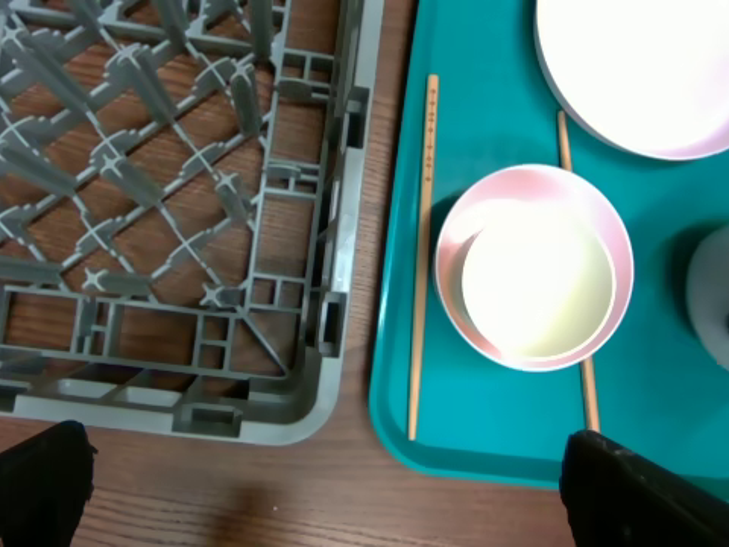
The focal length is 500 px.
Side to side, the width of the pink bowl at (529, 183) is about 4.5 in.
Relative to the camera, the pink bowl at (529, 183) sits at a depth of 11.3 in.
